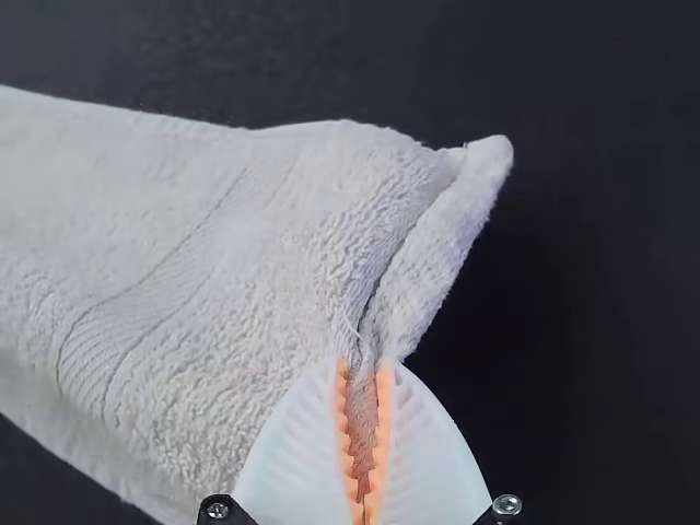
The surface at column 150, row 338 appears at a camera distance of 17.9 cm.
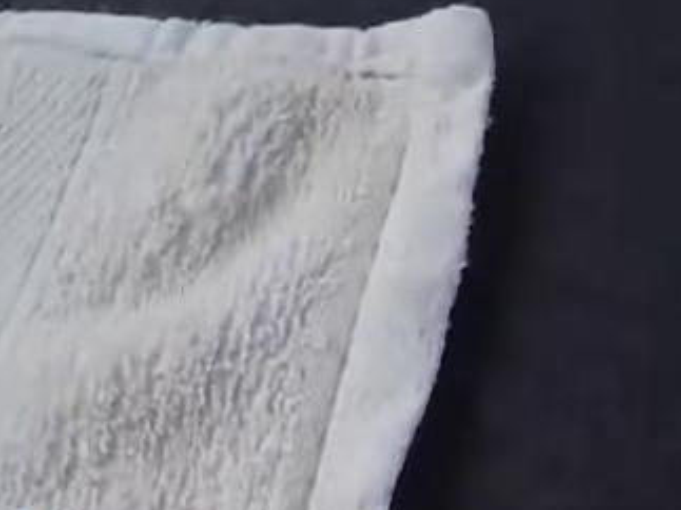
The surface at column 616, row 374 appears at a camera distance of 16.7 cm.
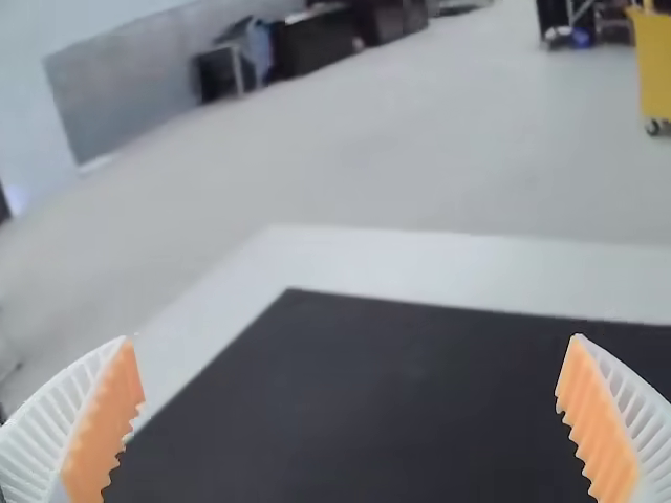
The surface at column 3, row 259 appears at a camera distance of 173.5 cm.
